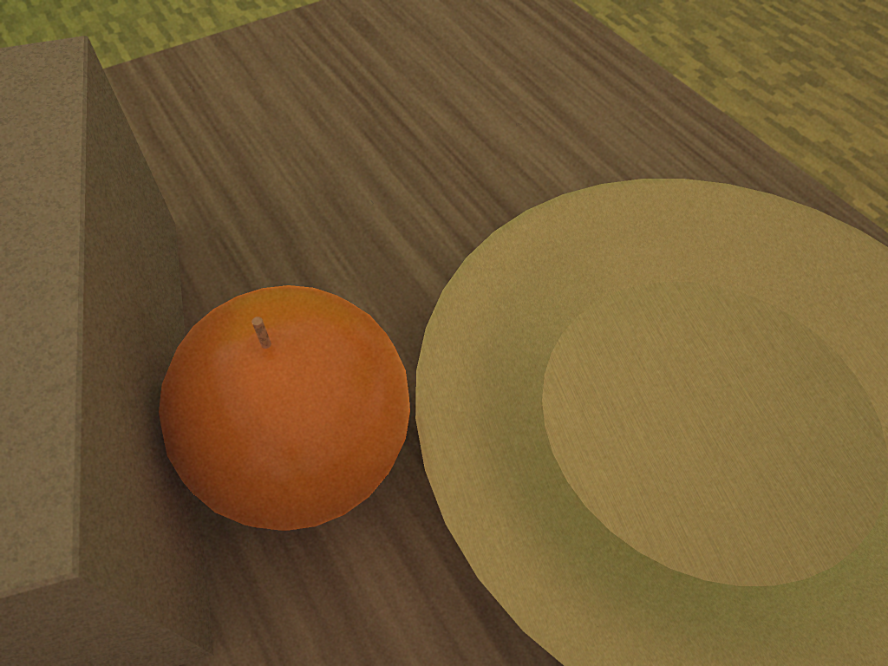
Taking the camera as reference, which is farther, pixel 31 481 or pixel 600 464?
pixel 600 464

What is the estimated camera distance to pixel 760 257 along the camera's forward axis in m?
0.26

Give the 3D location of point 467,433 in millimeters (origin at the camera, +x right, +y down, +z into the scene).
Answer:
(8, 32, 209)

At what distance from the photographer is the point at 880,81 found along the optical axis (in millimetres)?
1686

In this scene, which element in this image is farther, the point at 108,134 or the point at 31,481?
the point at 108,134

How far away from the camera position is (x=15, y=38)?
1763 mm

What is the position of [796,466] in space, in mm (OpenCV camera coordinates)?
(114, 43, 214)

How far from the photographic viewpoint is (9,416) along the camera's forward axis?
13.1 cm

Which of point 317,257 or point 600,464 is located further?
point 317,257

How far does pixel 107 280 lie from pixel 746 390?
0.667 ft

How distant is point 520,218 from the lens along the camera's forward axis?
0.26 metres

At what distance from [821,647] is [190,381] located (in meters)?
0.18

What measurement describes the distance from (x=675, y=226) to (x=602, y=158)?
0.06 metres

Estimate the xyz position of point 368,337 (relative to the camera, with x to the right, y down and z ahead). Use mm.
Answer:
(-21, 1, 179)

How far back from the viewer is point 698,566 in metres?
0.20

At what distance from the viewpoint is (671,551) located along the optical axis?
19.8cm

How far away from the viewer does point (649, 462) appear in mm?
214

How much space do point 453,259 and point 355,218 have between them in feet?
0.15

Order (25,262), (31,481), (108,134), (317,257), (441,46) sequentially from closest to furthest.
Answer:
(31,481) → (25,262) → (108,134) → (317,257) → (441,46)

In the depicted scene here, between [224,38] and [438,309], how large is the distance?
22.5cm

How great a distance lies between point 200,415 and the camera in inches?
6.36

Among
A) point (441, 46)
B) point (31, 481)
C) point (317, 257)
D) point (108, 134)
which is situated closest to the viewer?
point (31, 481)

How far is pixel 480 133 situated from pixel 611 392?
147 millimetres
